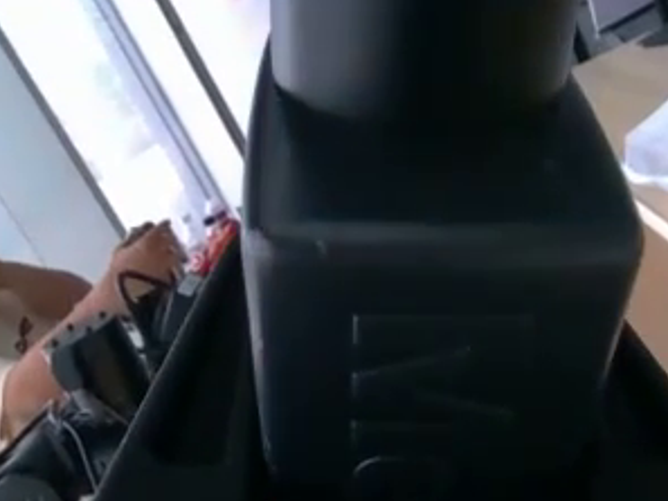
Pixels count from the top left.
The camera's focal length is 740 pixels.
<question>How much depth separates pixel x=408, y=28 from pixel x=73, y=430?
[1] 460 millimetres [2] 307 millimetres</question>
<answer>[1]</answer>
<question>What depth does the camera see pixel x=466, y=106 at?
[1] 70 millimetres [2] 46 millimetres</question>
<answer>[1]</answer>
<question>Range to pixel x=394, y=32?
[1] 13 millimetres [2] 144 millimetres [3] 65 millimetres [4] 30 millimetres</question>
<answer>[3]</answer>
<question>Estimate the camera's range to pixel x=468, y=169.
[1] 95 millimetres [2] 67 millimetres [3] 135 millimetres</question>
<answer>[2]</answer>
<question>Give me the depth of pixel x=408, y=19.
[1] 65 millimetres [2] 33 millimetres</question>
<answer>[1]</answer>
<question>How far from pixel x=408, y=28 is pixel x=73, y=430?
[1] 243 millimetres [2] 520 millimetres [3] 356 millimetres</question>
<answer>[2]</answer>
